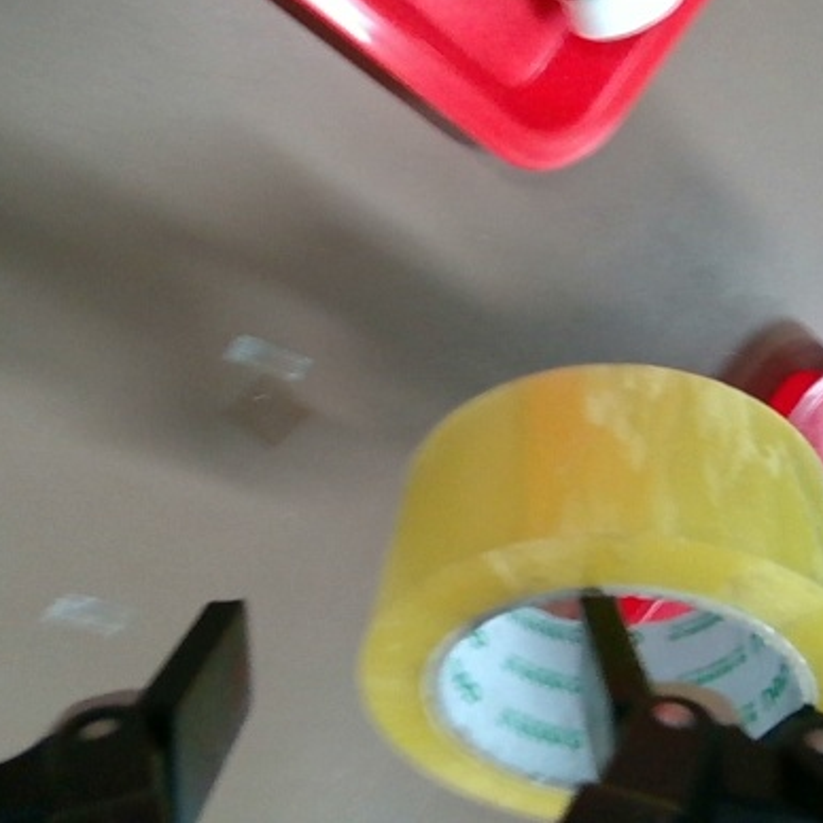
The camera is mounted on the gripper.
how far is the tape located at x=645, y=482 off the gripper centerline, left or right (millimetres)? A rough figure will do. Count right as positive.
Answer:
43
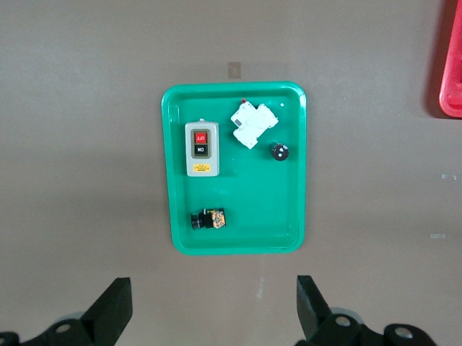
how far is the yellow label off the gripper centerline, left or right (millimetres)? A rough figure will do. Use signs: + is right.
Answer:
-51
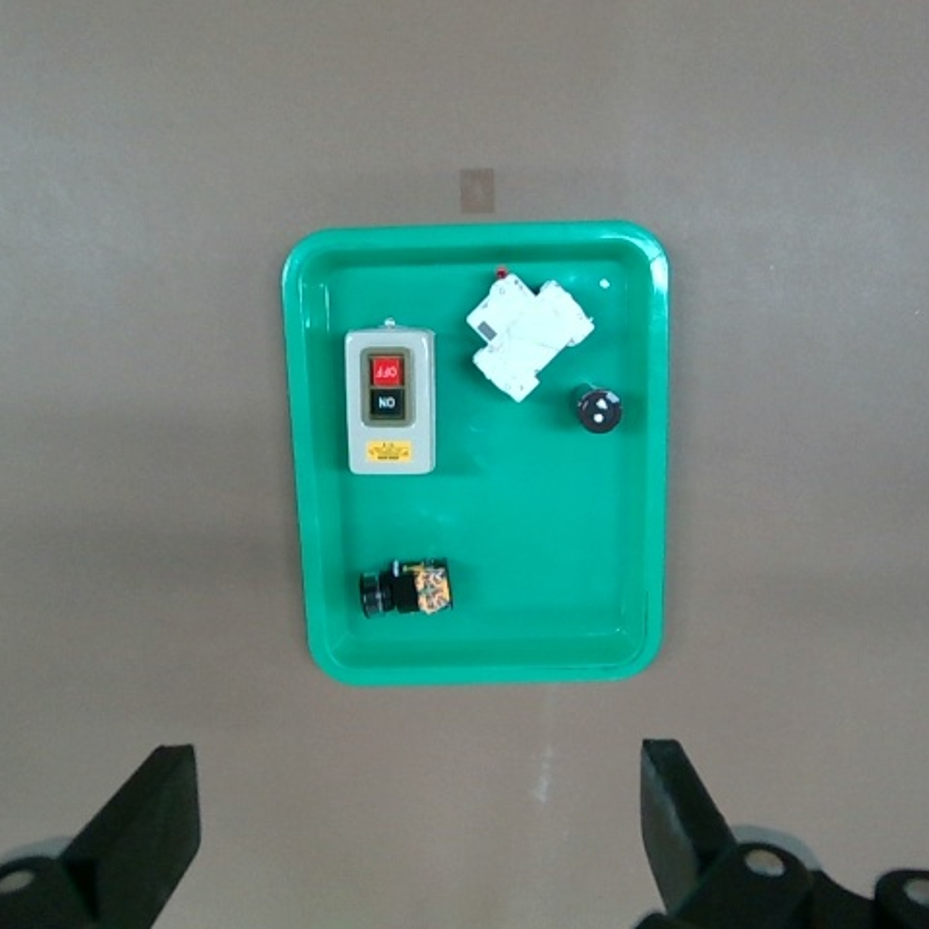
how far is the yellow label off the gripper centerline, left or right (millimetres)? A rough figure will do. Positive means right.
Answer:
-54
